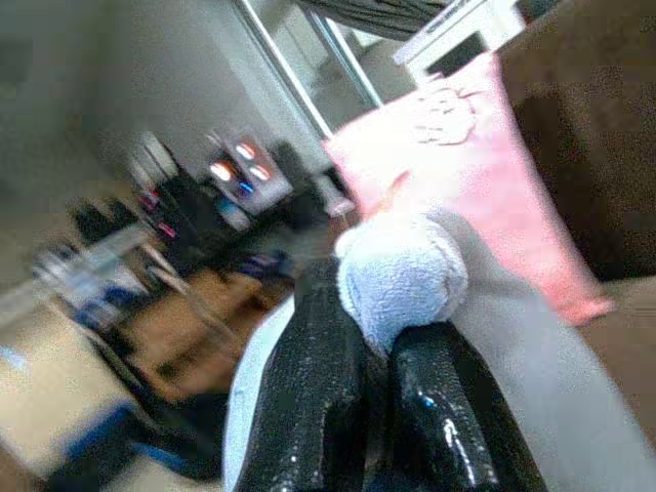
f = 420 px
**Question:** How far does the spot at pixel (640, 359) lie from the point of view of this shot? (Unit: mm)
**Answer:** 405 mm from the camera.

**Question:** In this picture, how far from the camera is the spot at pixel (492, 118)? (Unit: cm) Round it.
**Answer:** I'd estimate 53 cm.

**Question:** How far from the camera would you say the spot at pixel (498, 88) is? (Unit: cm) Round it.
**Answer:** 55 cm from the camera.

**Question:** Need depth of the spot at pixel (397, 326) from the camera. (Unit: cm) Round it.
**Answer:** Somewhere near 7 cm.

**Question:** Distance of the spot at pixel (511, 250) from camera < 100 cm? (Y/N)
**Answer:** Y

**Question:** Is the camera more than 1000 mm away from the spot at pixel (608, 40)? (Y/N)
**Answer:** N

